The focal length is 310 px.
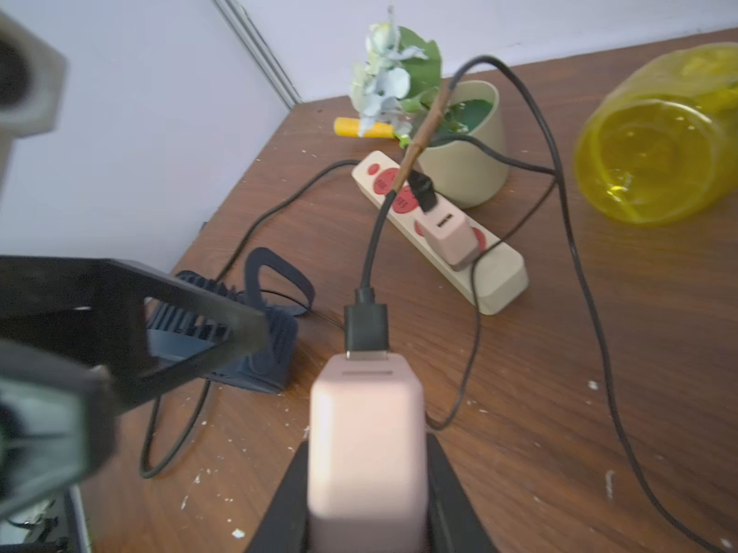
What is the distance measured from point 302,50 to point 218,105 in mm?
203

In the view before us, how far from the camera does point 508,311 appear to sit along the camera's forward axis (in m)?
0.25

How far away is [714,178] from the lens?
0.585 ft

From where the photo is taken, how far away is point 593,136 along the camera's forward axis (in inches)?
8.17

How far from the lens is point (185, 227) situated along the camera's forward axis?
2.051 ft

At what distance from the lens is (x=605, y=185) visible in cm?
21.4

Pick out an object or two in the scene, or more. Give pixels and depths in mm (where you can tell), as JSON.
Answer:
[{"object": "pink charger", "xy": [365, 432], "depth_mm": 60}, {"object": "black cable", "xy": [371, 254]}]

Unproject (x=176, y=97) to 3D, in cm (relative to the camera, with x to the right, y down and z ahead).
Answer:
(-37.2, -32.3, 57.7)

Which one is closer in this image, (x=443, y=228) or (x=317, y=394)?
(x=317, y=394)

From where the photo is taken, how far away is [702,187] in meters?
0.18

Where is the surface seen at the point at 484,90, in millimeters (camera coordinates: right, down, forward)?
(103, -156, 286)

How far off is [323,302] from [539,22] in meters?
0.40

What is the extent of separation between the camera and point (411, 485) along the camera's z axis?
0.193ft

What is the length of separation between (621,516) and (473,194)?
0.24 metres

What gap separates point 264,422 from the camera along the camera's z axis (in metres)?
0.31

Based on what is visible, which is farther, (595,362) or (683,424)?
(595,362)

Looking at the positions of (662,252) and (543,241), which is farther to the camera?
(543,241)

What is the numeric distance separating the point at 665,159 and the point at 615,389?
12.8cm
